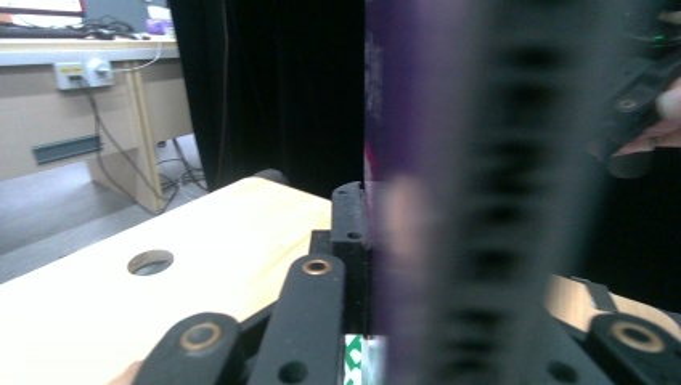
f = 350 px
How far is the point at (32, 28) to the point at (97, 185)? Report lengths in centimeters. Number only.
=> 79.7
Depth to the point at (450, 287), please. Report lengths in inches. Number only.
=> 1.8
